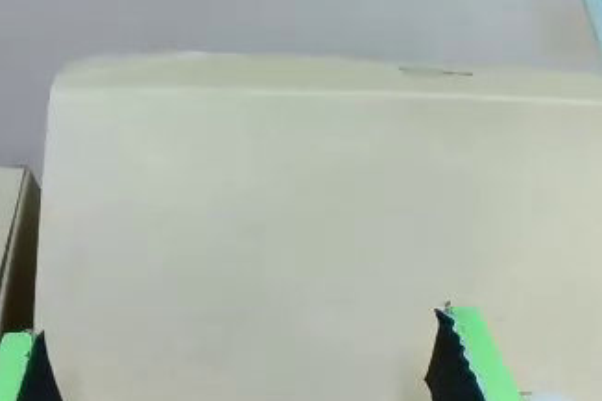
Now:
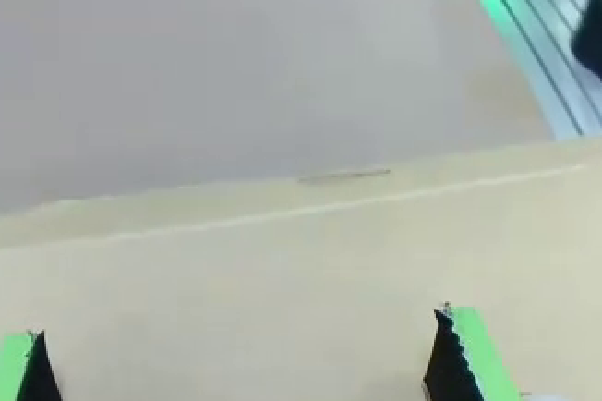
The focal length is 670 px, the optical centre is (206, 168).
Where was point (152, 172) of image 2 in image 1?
[247, 51]
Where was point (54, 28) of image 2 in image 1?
out of view
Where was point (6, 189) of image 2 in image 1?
[113, 51]
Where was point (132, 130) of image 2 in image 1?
[231, 10]
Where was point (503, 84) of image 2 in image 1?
[568, 19]
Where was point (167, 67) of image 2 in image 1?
out of view
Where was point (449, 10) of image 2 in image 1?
out of view
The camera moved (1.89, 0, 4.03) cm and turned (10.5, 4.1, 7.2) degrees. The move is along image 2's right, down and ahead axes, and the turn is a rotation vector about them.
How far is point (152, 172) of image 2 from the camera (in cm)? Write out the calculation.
In image 1: (247, 51)
Lens distortion: small
With the camera's turn undone = (247, 51) rotated by (-10.5, -4.1, -7.2) degrees = (192, 174)
Parallax in x = 192 - 152 = 40 px
Pixels from centre = 192 - 206 = -14 px
Depth = (focal length * move right - pixels from centre * move ahead) / parallax = (670 * 1.89 - (-14) * 4.03) / 40 = (1266.3 - (-56.42)) / 40 = 1322.72 / 40 = 33.1 cm
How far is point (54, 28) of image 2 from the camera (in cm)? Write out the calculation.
In image 1: out of view, so can't triangulate
Depth by eye: about 41.4 cm
